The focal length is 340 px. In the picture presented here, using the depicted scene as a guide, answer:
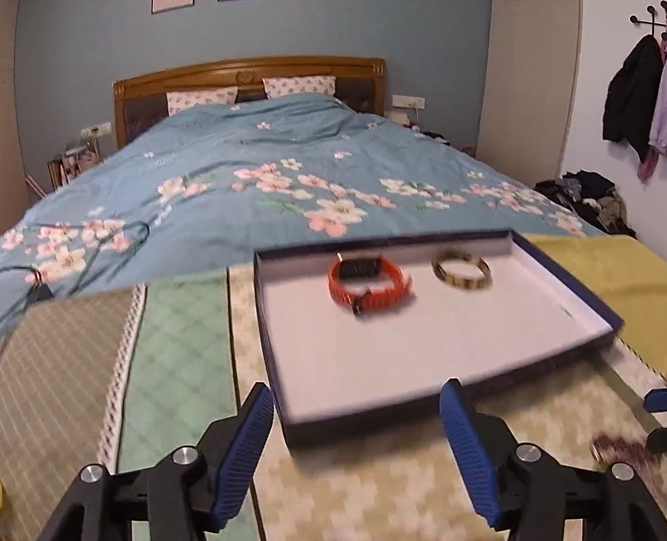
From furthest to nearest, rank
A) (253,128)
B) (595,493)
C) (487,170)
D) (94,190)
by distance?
(253,128) > (487,170) > (94,190) > (595,493)

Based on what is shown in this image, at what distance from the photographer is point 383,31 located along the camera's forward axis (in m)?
1.94

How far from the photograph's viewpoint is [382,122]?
1.80m

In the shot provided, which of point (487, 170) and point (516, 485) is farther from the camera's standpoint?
point (487, 170)

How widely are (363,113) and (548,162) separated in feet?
4.10

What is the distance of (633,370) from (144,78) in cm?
252.7

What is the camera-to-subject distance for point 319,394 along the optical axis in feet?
0.69

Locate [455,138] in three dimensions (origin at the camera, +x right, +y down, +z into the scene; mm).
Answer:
(951, -1070, 2478)

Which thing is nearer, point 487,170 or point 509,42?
point 487,170

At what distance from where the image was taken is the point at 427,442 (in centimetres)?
17.9

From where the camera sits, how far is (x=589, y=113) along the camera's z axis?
138.8 centimetres

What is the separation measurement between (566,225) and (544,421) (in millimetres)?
728

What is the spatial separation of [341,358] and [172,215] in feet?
1.64

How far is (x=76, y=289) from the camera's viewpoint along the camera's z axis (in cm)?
48.6

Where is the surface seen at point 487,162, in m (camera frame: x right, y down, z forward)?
(1.199, -0.879, 2.437)

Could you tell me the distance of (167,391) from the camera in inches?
8.07

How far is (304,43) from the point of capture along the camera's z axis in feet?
6.25

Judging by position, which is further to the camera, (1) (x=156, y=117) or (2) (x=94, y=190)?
(1) (x=156, y=117)

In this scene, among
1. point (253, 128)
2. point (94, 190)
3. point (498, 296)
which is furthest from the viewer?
point (253, 128)

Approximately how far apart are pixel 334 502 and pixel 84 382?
203 mm

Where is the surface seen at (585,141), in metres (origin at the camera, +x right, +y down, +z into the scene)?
(1.420, -0.788, 1.473)

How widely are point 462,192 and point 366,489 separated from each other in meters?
0.87

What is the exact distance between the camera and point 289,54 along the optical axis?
75.91 inches
